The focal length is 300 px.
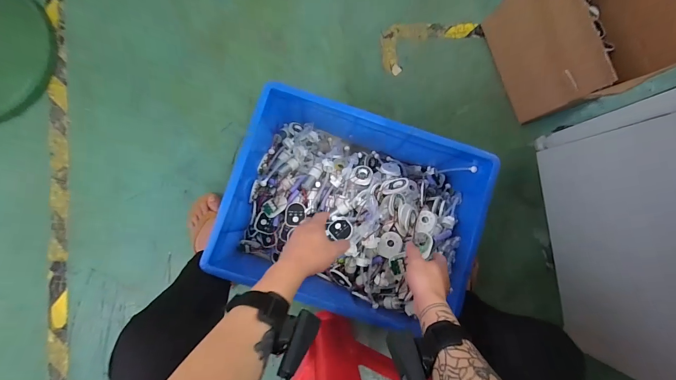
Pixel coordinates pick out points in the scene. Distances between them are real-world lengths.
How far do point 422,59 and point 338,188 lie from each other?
20.04 inches

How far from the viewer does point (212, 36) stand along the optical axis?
0.930 meters

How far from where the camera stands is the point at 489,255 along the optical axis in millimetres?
1017

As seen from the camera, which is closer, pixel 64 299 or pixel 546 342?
pixel 546 342

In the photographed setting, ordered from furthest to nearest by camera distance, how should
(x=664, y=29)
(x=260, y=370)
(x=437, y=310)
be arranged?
(x=664, y=29)
(x=437, y=310)
(x=260, y=370)

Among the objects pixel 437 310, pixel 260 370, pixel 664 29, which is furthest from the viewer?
pixel 664 29

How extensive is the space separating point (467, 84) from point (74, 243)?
1.221 metres

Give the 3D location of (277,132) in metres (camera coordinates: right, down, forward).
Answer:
(-0.161, -0.153, 0.802)

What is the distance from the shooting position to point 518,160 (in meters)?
0.976

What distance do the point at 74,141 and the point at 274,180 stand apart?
1.966ft

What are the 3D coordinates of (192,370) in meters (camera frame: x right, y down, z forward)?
(-0.128, 0.159, 0.266)

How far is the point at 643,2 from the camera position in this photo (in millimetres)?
790

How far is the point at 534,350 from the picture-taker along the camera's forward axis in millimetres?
433

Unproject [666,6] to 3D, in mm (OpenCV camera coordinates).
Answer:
(798, -447, 734)

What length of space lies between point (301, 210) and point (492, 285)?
717mm

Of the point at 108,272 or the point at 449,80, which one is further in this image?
the point at 449,80

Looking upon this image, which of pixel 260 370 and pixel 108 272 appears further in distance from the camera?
pixel 108 272

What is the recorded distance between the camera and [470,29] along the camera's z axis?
0.980 metres

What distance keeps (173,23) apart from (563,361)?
3.945 feet

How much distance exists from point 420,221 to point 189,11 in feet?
3.042

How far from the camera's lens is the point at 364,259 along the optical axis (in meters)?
0.661

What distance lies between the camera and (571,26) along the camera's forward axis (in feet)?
2.275

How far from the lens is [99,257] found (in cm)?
81.9
